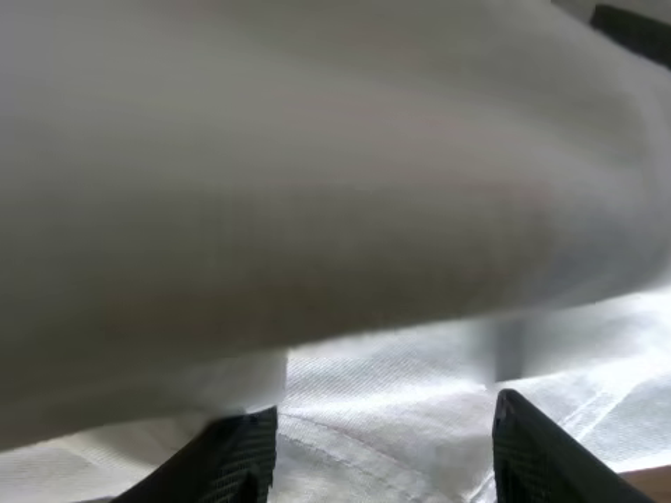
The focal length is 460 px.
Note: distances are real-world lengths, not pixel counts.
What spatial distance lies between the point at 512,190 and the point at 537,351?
44mm

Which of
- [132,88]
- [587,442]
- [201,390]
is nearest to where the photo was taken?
[132,88]

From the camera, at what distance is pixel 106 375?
88 mm

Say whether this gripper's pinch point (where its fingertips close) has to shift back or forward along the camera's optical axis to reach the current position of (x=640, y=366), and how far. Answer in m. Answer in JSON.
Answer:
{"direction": "forward", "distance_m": 0.020}

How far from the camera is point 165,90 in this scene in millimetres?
75

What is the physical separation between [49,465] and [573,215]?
0.392 ft

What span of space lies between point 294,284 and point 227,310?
0.01 m

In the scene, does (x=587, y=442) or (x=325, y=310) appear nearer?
(x=325, y=310)

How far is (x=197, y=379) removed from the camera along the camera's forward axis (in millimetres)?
93

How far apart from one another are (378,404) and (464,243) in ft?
0.14

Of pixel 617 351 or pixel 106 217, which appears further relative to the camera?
pixel 617 351

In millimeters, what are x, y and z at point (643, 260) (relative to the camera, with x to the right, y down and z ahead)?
(71, 2, 97)

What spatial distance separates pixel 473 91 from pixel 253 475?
8.1cm

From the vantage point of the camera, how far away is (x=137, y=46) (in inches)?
2.90

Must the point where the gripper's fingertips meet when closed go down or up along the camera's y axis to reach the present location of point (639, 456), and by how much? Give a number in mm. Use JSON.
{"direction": "down", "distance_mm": 27}

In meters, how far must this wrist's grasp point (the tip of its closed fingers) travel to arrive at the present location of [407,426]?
0.02

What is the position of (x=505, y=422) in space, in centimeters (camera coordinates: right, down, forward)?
(3.2, 3.2, 8.3)

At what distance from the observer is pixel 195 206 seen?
80 millimetres

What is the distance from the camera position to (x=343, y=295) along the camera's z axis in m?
0.09

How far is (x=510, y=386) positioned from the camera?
0.11m

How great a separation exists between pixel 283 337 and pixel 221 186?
0.105ft

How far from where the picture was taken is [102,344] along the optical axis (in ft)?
0.28

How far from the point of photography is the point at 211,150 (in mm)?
78

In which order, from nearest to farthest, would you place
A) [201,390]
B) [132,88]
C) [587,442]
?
[132,88]
[201,390]
[587,442]

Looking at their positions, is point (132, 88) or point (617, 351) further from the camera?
point (617, 351)

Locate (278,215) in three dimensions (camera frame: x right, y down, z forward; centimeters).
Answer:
(-1.0, -0.6, 8.2)

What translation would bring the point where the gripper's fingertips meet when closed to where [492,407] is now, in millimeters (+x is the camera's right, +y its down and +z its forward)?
(32, 5, 15)
